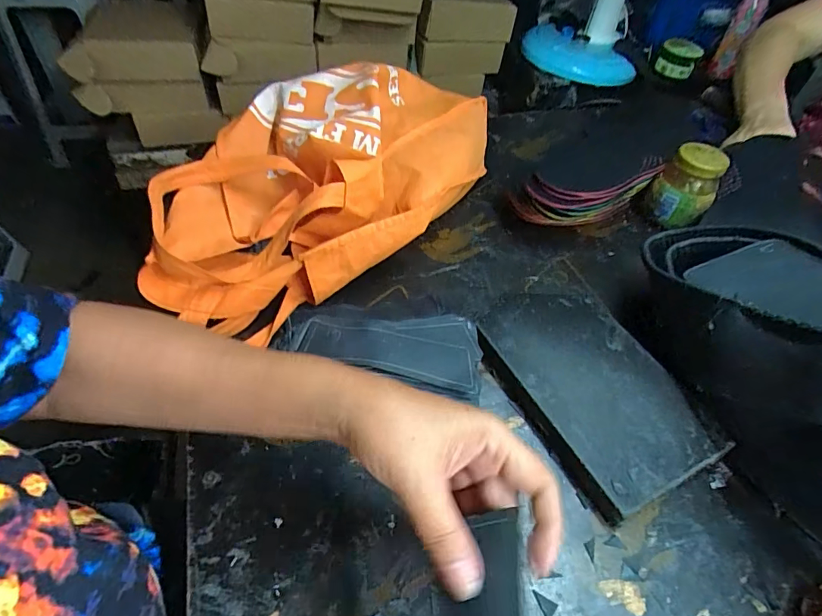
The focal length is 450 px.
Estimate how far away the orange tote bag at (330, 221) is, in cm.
48.9
